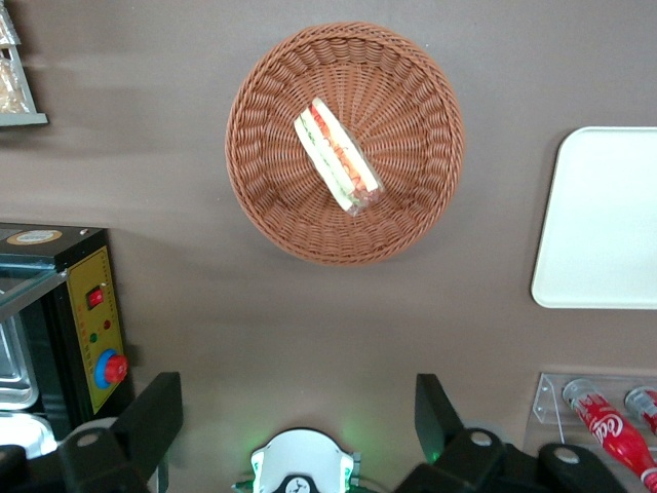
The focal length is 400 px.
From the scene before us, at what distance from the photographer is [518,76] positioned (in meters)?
0.502

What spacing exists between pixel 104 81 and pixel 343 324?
48.0 centimetres

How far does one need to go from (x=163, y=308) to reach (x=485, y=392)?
55.8cm

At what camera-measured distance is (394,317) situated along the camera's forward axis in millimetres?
635

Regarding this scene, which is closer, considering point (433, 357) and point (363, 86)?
point (363, 86)

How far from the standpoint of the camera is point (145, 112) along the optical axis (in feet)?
1.741

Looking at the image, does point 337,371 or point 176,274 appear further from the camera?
point 337,371

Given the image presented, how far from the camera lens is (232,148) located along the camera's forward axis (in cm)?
48.8

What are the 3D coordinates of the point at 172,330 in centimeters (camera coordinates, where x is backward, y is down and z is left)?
(-65.6, 12.9, 26.2)

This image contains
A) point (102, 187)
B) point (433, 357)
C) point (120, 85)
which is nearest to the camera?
point (120, 85)

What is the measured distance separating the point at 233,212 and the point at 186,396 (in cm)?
36.0

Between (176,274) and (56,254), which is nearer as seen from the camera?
(56,254)

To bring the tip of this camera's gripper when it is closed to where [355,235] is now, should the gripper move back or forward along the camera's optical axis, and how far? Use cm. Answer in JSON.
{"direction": "forward", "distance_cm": 39.2}

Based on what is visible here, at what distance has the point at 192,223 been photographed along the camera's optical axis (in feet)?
1.923

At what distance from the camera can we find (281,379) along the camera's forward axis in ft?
2.248

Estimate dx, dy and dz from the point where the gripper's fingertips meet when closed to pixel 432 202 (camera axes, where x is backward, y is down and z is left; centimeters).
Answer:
(-34.7, -11.5, -14.2)

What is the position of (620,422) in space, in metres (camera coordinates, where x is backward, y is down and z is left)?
(-0.577, 0.248, -0.421)

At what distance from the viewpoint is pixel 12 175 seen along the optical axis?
0.567 m

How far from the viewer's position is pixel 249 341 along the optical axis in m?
0.659

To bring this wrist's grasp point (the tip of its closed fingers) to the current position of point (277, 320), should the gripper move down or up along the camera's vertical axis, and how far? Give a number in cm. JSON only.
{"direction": "down", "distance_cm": 5.9}

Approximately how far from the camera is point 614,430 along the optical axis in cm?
57.1

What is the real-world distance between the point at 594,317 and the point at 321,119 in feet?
1.716

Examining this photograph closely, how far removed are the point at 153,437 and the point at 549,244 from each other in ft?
1.954

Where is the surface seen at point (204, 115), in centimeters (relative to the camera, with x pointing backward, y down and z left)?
(-53.0, -18.2, 16.9)

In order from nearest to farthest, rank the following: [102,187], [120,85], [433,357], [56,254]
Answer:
[56,254] → [120,85] → [102,187] → [433,357]

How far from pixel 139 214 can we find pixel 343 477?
54.3 centimetres

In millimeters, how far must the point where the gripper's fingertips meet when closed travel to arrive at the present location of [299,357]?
522
